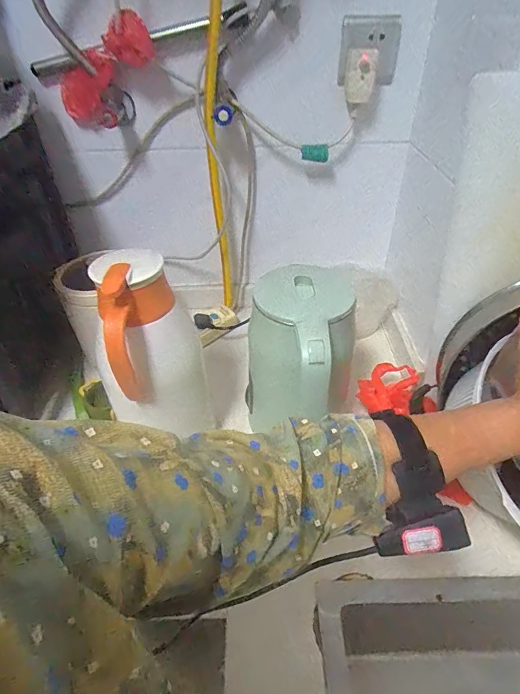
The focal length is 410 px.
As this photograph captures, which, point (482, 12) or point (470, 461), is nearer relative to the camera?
point (470, 461)

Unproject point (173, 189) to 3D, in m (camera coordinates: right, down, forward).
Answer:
(-0.173, -0.313, 0.828)

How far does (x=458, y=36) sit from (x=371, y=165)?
0.682 ft

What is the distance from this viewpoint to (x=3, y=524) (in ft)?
0.46

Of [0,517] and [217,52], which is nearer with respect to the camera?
[0,517]

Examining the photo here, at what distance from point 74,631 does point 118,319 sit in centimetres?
34.3

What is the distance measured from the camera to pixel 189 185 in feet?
2.73

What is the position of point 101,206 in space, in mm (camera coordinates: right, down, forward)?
(-312, -277, 818)

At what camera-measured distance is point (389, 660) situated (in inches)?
22.66

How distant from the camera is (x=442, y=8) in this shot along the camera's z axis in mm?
591

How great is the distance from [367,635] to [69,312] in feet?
2.15

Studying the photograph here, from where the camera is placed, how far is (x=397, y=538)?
1.029 ft

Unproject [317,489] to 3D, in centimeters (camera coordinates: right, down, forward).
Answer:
(3.9, 9.7, 28.1)

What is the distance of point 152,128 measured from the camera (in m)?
0.66

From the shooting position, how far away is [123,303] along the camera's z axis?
45.4 cm

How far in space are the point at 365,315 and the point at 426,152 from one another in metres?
0.31

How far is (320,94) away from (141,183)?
348mm

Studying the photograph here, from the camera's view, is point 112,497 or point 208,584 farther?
point 208,584

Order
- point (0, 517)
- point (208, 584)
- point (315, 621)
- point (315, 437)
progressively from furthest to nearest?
point (315, 621) > point (315, 437) > point (208, 584) > point (0, 517)

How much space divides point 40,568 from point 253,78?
2.229ft

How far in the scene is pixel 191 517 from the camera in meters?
0.21

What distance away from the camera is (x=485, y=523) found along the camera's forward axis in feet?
1.80

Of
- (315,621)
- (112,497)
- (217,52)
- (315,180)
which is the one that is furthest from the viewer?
(315,180)
